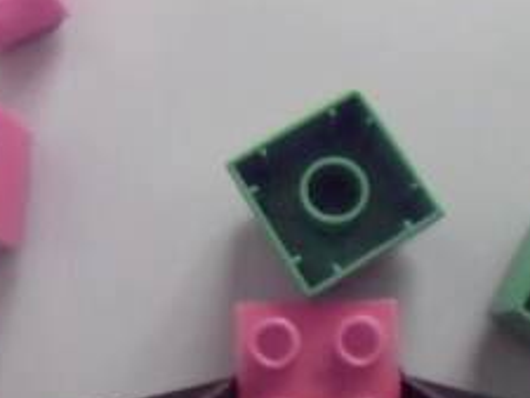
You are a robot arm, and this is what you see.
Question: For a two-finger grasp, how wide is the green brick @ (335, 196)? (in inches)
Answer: 1.2 inches

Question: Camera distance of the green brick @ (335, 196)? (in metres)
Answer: 0.112 metres

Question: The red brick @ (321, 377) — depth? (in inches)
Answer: 3.9 inches

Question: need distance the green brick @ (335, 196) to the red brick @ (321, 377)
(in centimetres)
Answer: 3.8 centimetres

